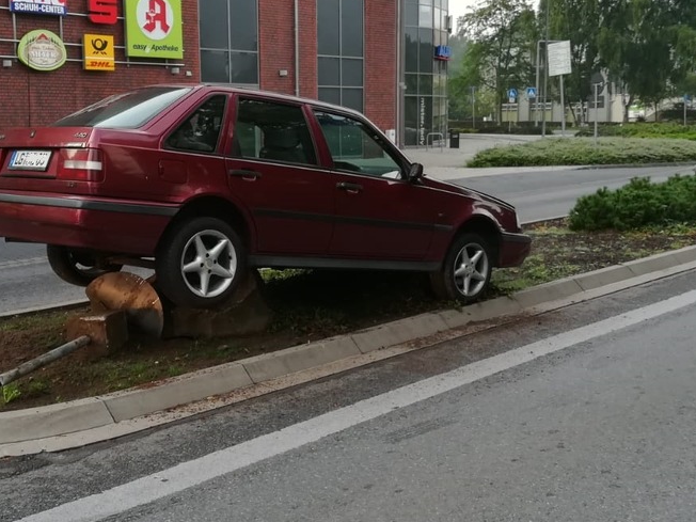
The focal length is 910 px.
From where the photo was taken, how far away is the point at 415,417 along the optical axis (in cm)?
523

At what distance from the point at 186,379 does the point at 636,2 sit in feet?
225

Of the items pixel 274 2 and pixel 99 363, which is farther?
pixel 274 2

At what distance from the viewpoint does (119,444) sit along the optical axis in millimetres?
4713

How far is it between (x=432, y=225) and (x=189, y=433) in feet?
10.4

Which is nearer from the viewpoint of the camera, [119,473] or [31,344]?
[119,473]

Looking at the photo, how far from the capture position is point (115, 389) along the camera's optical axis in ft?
17.4

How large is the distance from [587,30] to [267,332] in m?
68.5

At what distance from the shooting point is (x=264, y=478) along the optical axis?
4.29m

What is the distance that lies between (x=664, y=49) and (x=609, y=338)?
67.1 metres

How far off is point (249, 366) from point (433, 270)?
2.28 m

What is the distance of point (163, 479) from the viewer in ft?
13.9

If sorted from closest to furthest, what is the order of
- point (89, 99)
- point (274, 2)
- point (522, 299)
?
point (522, 299) → point (89, 99) → point (274, 2)

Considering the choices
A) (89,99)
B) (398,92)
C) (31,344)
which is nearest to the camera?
(31,344)

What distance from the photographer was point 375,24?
35450 millimetres

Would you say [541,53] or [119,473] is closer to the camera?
[119,473]

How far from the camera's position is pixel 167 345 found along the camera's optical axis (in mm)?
6147

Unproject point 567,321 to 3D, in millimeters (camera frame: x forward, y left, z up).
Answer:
(7759, -1826, -510)

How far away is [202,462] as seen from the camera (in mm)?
4472

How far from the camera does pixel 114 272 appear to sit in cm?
609

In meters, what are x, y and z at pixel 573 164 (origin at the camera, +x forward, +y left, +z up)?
(32.27, -7.80, 3.33)

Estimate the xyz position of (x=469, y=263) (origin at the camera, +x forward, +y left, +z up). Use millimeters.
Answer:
(7839, -1023, -19)

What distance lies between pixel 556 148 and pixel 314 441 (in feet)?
101
